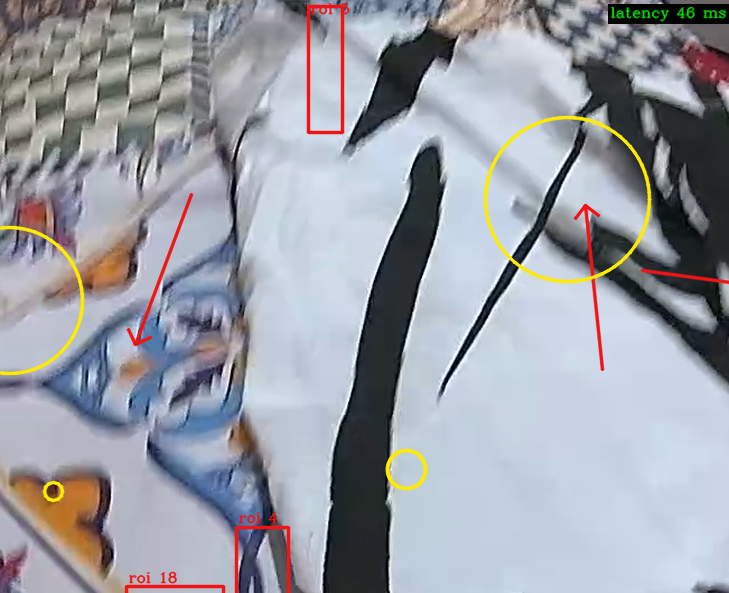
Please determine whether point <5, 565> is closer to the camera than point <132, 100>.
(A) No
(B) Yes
(B)
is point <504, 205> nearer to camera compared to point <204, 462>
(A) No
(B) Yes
(A)
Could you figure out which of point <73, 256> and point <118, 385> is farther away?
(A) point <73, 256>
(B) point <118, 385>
(A)
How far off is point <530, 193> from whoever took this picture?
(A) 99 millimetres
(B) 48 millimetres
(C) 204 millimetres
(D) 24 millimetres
(C)
